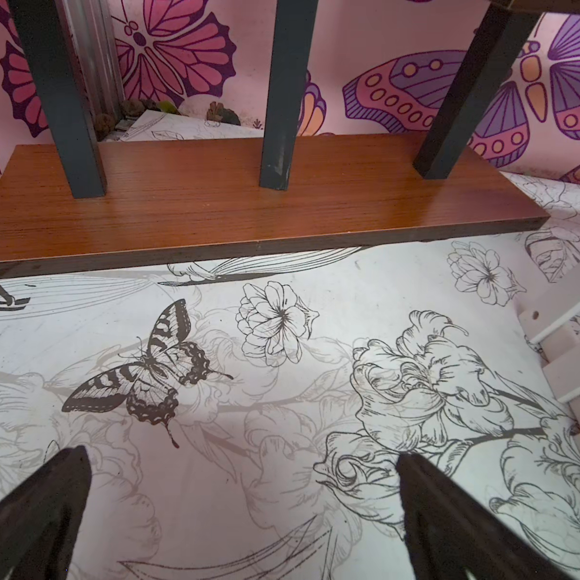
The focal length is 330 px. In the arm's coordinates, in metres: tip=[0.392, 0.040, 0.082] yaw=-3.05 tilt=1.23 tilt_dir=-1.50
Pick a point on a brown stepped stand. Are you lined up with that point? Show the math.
Brown stepped stand: pixel (245, 200)
Spot straight below the gripper: (233, 520)
Offset right in the image ≈ 0.006 m
Offset up in the image ≈ 0.206 m
Image right, in the arm's axes = (cos(yaw), sin(yaw)) = (cos(-3.05), sin(-3.05)) = (-0.996, -0.091)
Image up, in the arm's axes = (-sin(yaw), cos(yaw)) = (0.091, -0.996)
Move = offset right × image right + offset up × image up = 0.006 × (-0.996, -0.091) + 0.206 × (0.091, -0.996) = (0.013, -0.206) m
Target = tip + move = (0.392, 0.040) + (0.013, -0.206) = (0.405, -0.166) m
Distance to move = √(0.013² + (-0.206)²) = 0.206 m
Lined up (within 0.02 m)? 0.206 ≥ 0.02, so no
